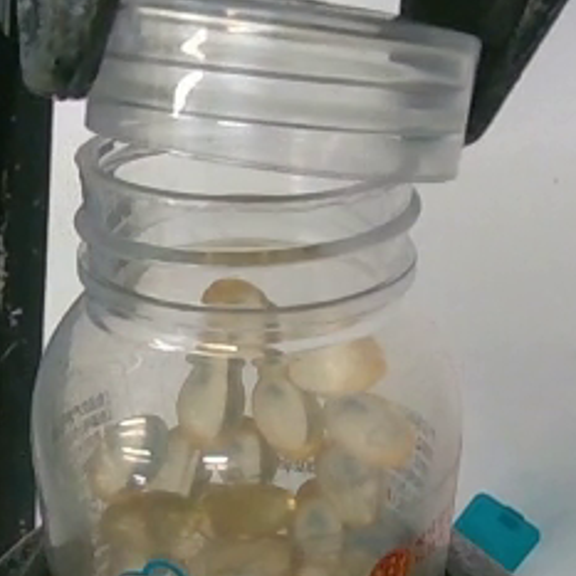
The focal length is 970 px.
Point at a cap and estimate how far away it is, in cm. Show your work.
Pixel: (238, 77)
Endpoints: (105, 55), (466, 113)
Size in pixels = sqrt((466 - 105)^2 + (113 - 55)^2) = 366 px
Real size: about 3.6 cm
Depth = focal length * real size / size in pixels = 970 * 3.6 / 366 = 9.5 cm
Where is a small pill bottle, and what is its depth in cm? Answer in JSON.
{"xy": [250, 406], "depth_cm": 9.8}
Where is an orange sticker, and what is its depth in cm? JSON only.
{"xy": [391, 567], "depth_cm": 10.9}
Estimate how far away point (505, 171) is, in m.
0.426
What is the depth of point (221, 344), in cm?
9.7
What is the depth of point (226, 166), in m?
0.090
